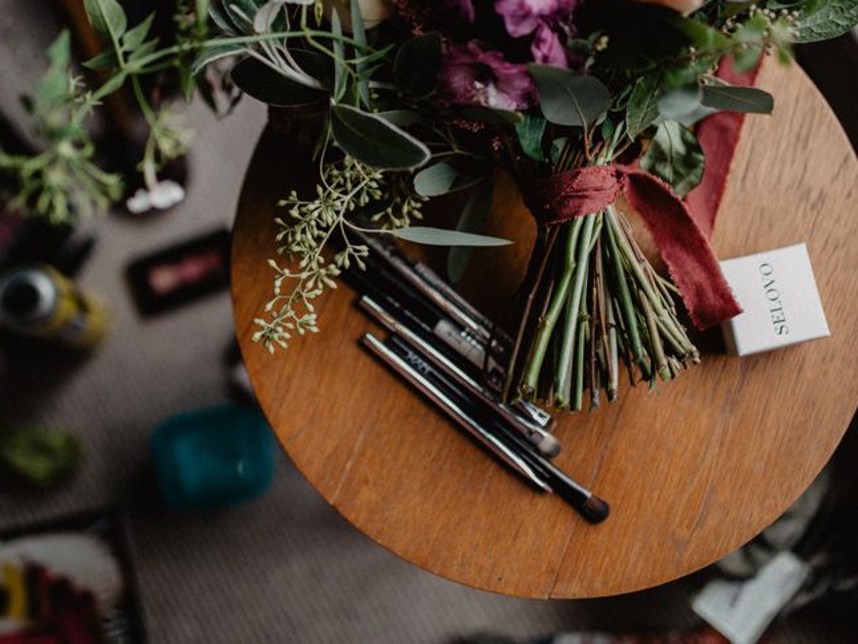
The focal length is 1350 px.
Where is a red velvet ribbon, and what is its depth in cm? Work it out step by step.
Pixel: (664, 210)
Edge pixels: (566, 170), (739, 306)
Span in pixels = √((739 - 566)² + (306 - 170)²) = 220 px
Actual span ≈ 12.7 cm
Distance = focal length × actual span / span in pixels = 1350 × 12.7 / 220 = 77.9 cm
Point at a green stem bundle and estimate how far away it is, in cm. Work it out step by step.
Pixel: (594, 318)
Edge pixels: (573, 408), (618, 211)
Span in pixels = √((618 - 573)² + (408 - 211)²) = 202 px
Actual span ≈ 11.2 cm
Distance = focal length × actual span / span in pixels = 1350 × 11.2 / 202 = 74.9 cm
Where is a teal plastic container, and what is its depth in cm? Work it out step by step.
Pixel: (213, 457)
Edge pixels: (156, 472), (274, 441)
Span in pixels = √((274 - 156)² + (472 - 441)²) = 122 px
Actual span ≈ 9.9 cm
Distance = focal length × actual span / span in pixels = 1350 × 9.9 / 122 = 109.5 cm
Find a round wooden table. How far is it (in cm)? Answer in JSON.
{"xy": [615, 450], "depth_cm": 80.1}
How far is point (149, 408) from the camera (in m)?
1.126
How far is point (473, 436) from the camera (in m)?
0.792
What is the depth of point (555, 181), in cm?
72.0
